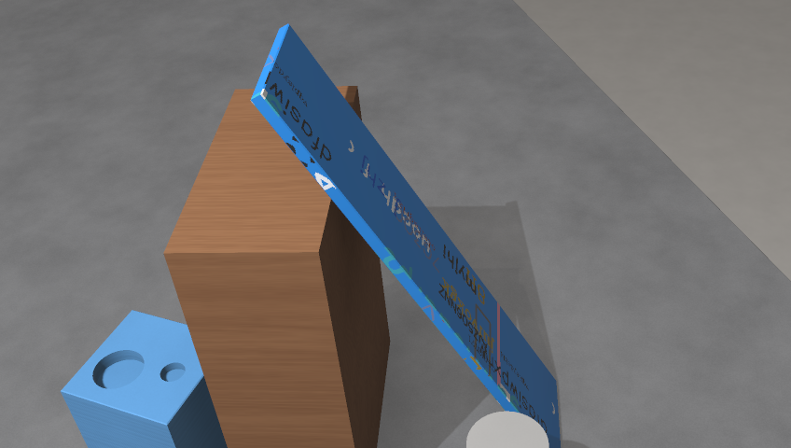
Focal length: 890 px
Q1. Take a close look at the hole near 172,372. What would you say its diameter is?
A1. 12mm

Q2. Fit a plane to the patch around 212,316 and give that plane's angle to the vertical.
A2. 0°

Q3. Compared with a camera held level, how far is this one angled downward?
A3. 39°

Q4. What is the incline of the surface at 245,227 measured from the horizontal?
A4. 0°

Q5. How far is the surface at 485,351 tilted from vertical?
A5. 28°

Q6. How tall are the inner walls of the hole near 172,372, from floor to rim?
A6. 5mm

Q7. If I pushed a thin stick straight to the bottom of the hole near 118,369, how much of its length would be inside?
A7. 7mm

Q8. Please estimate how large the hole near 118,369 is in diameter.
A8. 25mm

